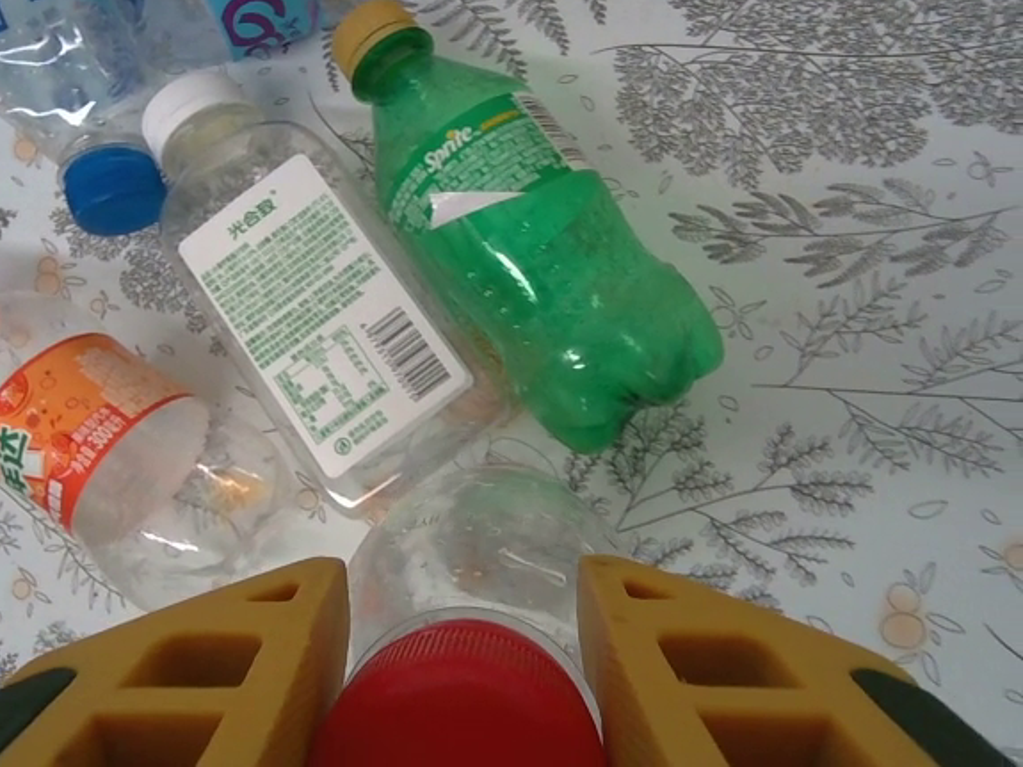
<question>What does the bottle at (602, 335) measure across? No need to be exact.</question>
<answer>2 inches</answer>
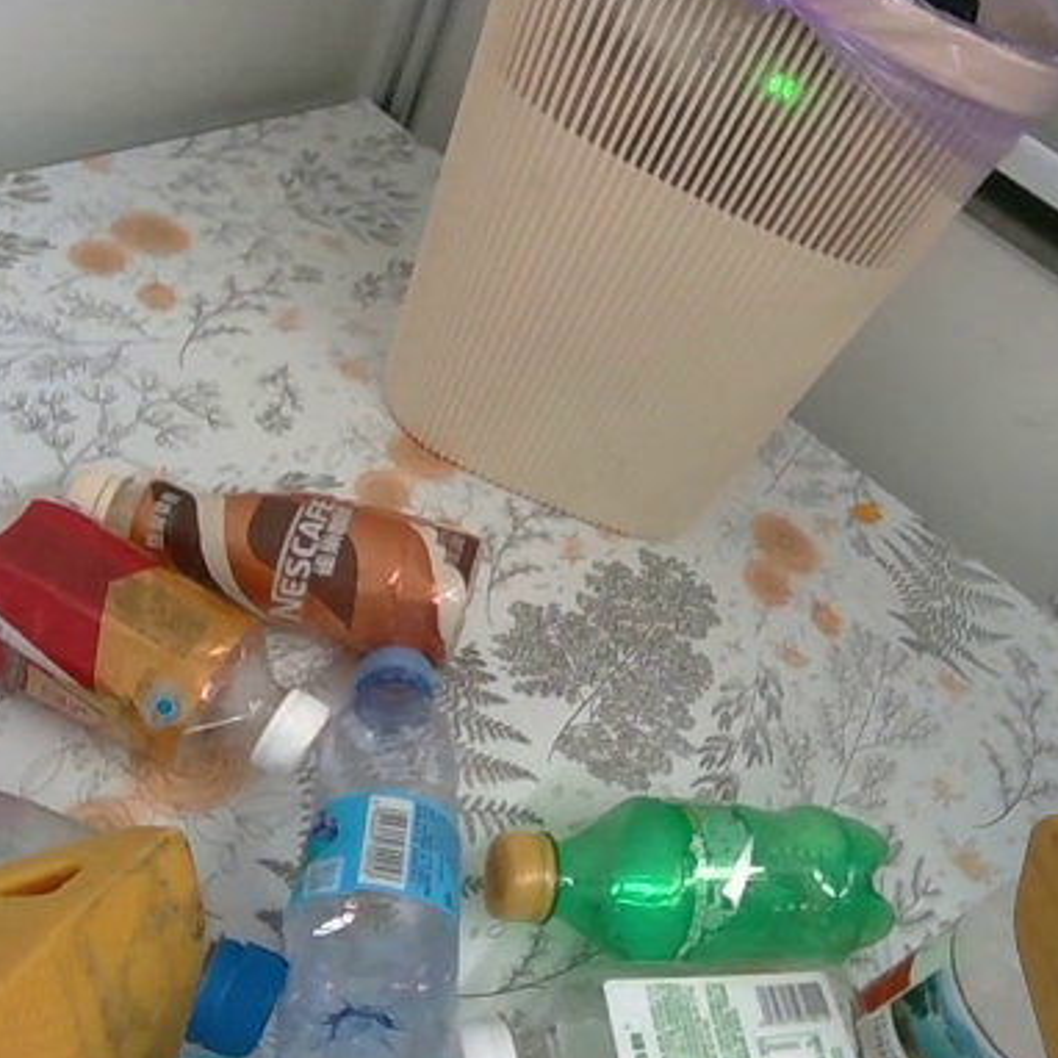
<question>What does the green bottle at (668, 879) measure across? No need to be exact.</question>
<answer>2 inches</answer>
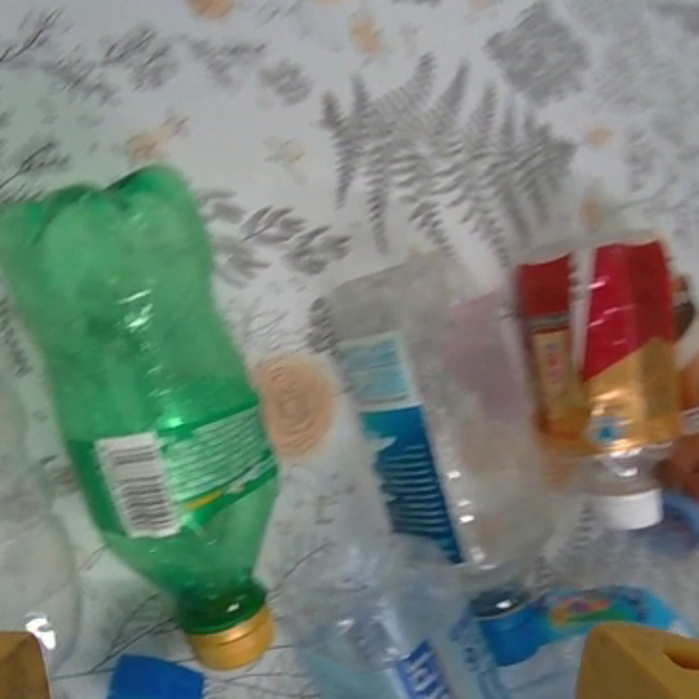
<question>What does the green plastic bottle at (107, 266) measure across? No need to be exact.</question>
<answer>2 inches</answer>
